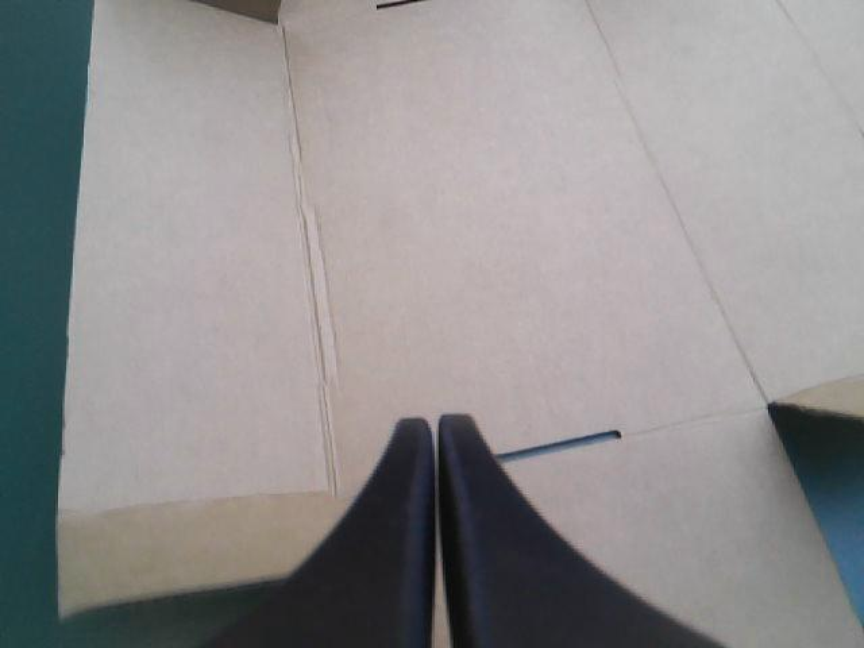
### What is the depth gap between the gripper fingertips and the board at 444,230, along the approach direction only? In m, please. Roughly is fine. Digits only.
0.20

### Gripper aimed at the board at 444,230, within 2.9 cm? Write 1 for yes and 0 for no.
1

